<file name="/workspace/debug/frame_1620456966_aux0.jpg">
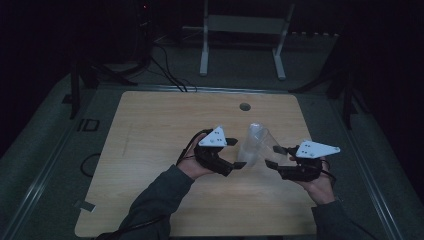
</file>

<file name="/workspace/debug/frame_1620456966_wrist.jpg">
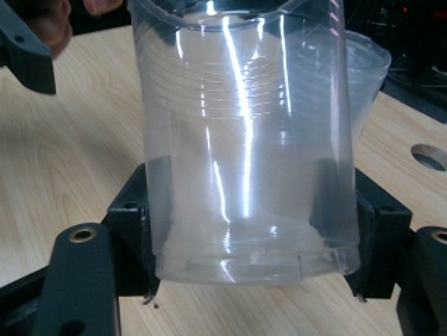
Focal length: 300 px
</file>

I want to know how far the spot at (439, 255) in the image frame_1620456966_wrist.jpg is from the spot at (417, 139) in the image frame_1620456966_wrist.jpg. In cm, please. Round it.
41 cm
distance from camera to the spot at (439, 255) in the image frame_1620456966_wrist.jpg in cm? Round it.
6 cm
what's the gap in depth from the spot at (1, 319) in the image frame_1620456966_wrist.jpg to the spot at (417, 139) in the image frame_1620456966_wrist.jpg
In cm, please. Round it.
35 cm
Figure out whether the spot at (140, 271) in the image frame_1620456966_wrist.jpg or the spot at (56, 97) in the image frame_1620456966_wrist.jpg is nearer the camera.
the spot at (140, 271) in the image frame_1620456966_wrist.jpg
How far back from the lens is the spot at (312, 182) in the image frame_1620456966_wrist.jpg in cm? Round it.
7 cm
